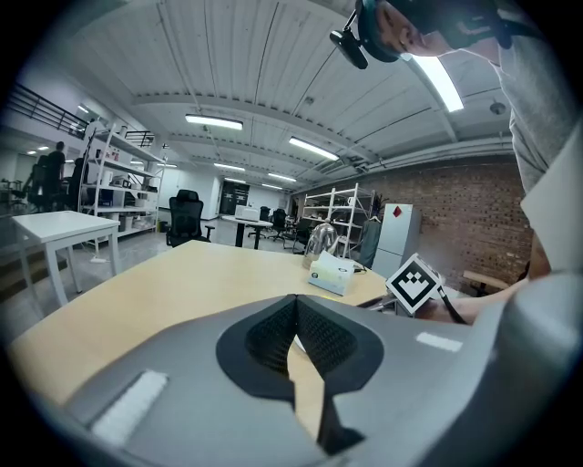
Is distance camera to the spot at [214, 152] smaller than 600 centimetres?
yes

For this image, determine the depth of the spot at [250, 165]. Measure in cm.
495.6 centimetres or so.

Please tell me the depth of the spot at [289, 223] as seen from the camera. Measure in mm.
Estimated at 4992 millimetres.

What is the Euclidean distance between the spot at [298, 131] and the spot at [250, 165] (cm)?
I get 283.3 centimetres.

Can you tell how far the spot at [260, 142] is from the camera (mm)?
Approximately 3495 millimetres.

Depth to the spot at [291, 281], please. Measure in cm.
That's 47.6 centimetres.

